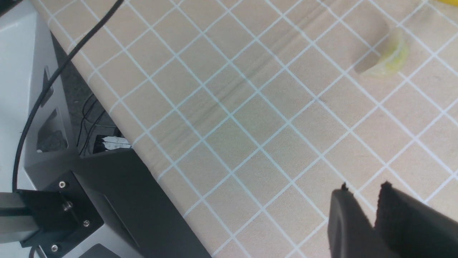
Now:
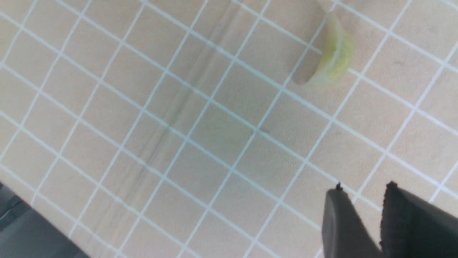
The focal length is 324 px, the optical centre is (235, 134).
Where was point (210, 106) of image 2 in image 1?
[283, 72]
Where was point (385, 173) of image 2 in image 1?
[411, 154]
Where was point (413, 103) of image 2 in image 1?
[443, 108]
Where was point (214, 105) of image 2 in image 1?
[287, 72]
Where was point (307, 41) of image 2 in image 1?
[372, 45]
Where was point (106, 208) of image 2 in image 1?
[175, 127]
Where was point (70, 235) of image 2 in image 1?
[136, 140]
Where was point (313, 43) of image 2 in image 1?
[375, 48]
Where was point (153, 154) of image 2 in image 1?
[227, 96]
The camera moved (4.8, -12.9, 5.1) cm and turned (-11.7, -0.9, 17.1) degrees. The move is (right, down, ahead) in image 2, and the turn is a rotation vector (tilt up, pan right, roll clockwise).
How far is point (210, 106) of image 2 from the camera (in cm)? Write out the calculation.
Same point in image 1: (283, 72)
Lens distortion: small
Without the rotation = (283, 72) rotated by (11.7, 0.9, -17.1) degrees = (259, -13)
Shift in y = -13 - 106 = -119 px
Pixels from centre = -13 - 134 = -147 px
Depth = (focal length × move down - pixels from centre × move ahead) / shift = (324 × (-12.9) - (-147) × 5.1) / (-119) = (-4179.6 - (-749.7)) / (-119) = -3429.9 / (-119) = 28.8 cm
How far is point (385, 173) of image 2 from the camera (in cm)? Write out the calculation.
Same point in image 1: (411, 154)
Lens distortion: small
Without the rotation = (411, 154) rotated by (11.7, 0.9, -17.1) degrees = (410, 33)
Shift in y = 33 - 173 = -140 px
Pixels from centre = 33 - 134 = -101 px
Depth = (focal length × move down - pixels from centre × move ahead) / shift = (324 × (-12.9) - (-101) × 5.1) / (-140) = (-4179.6 - (-515.1)) / (-140) = -3664.5 / (-140) = 26.2 cm
